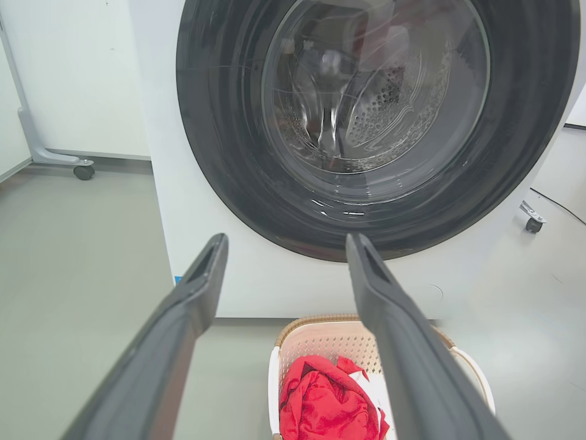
At what distance from the camera does the spot at pixel (58, 304) appear? Use a full sentence. -> Looking through the camera, the spot at pixel (58, 304) is about 61.7 cm away.
I want the one farther from the camera, the spot at pixel (64, 165) or the spot at pixel (13, 406). Use a full sentence. -> In this photo, of the spot at pixel (64, 165) and the spot at pixel (13, 406), the more distant one is the spot at pixel (64, 165).
What's the range from the camera to the spot at pixel (419, 213)? Use a full sentence. -> The spot at pixel (419, 213) has a depth from the camera of 47.4 cm.
What's the distance to the spot at pixel (76, 250) from the camera position? Use a full sentence. -> The spot at pixel (76, 250) lies at roughly 76.3 cm from the camera.
If I'm looking through this camera, how far away is the spot at pixel (492, 206)? Use a full sentence. -> The range from the camera to the spot at pixel (492, 206) is 46.3 cm.
Tell me how far into the scene the spot at pixel (60, 77) sits, measured from the camera. Use a full sentence. -> Seen from the camera, the spot at pixel (60, 77) lies at a depth of 97.3 cm.
